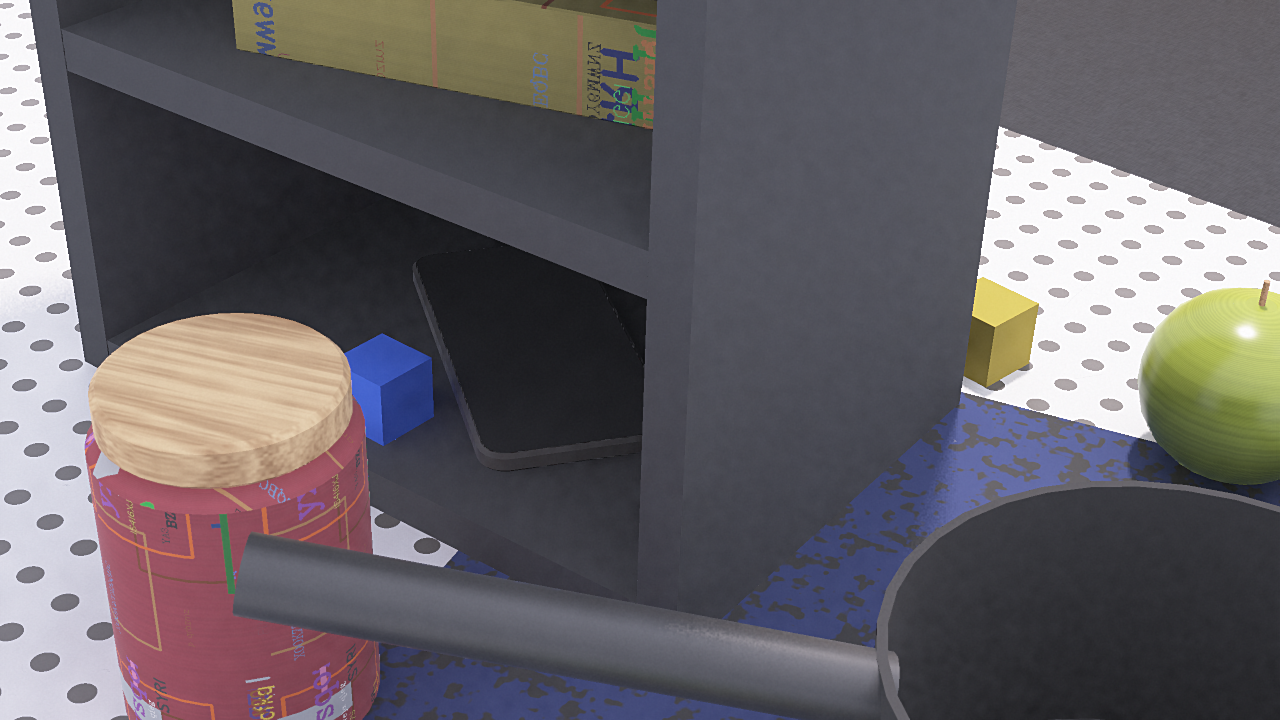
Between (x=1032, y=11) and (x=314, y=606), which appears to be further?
(x=1032, y=11)

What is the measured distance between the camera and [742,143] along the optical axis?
0.54 meters

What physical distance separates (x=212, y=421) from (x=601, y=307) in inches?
10.95

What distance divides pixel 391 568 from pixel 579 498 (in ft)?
0.67

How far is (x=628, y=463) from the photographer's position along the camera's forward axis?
69.3 cm

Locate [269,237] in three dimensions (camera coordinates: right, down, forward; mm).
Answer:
(-163, -54, 815)

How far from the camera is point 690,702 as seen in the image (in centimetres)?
60.8

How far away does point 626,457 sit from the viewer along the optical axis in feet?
2.28

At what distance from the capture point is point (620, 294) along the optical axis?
80.0 cm

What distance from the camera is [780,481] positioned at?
645 millimetres

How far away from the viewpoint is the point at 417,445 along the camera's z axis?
69.9 cm

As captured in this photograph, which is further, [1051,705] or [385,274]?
[385,274]

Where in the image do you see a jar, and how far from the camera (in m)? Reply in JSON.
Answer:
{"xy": [192, 500], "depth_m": 0.516}

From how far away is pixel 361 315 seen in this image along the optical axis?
77.9cm

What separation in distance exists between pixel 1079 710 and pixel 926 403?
0.553 feet

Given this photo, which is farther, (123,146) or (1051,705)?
(123,146)

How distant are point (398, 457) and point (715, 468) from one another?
5.79 inches

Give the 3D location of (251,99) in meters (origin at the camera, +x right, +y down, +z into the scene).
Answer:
(-0.134, -0.090, 0.637)

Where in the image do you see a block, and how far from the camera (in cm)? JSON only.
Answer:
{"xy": [391, 387], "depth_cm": 68.9}
